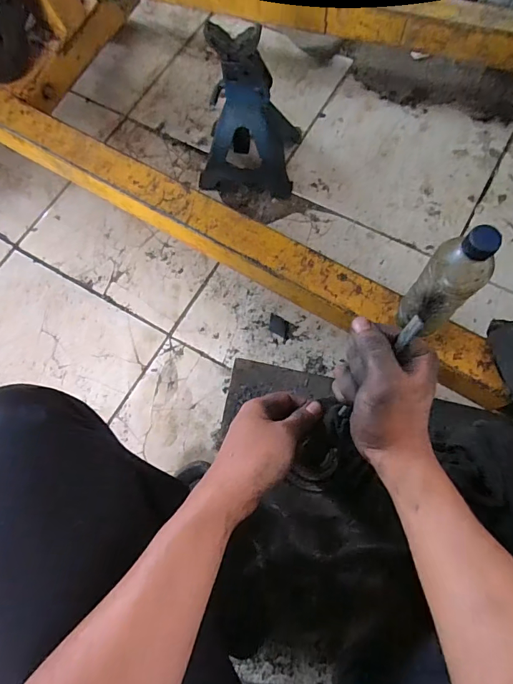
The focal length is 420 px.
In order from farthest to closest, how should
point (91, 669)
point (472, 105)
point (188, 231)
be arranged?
point (472, 105) → point (188, 231) → point (91, 669)

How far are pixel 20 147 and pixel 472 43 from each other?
860 mm

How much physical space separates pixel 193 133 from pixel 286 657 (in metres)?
0.99

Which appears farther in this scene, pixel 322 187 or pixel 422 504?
pixel 322 187

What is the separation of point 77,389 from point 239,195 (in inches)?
19.85

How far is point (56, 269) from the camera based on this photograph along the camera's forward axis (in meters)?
0.84

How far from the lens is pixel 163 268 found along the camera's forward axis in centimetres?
84.3

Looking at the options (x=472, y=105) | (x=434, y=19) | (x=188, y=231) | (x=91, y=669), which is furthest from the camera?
(x=472, y=105)

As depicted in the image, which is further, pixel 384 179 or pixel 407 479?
pixel 384 179

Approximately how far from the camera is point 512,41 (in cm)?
77.6

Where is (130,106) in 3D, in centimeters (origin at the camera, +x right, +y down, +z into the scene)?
(-28.6, -53.5, 95.1)

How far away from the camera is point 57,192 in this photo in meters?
0.89

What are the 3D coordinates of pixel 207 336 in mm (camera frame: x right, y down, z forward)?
(-93, -11, 796)

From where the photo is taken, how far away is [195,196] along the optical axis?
2.294 feet

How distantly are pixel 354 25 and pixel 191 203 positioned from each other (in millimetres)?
509

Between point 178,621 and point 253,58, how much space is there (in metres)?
0.76

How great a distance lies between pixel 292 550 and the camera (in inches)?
17.02

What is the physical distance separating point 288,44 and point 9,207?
72.0cm

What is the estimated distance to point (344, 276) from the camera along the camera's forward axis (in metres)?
0.65

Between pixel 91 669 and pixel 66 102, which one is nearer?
pixel 91 669

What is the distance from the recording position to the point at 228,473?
341mm

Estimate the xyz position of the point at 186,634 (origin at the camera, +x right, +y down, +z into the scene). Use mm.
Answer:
(-51, 213, 305)

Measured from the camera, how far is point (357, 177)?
0.88 meters
